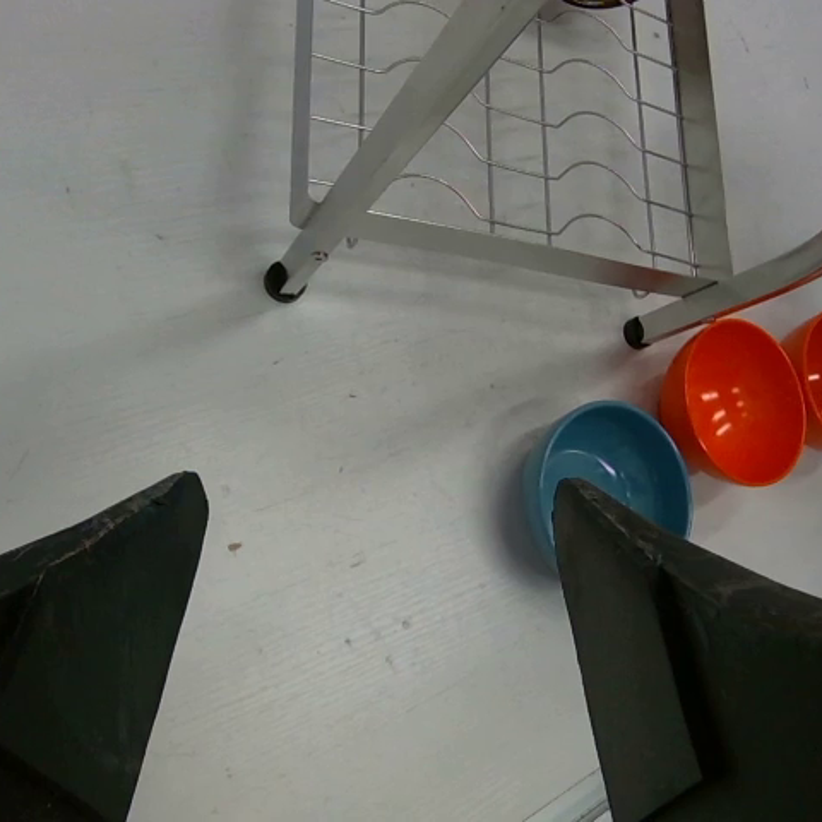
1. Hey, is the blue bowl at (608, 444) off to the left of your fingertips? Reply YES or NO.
NO
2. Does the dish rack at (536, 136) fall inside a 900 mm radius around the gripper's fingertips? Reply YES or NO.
YES
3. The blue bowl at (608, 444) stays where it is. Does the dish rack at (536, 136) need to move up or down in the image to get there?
Down
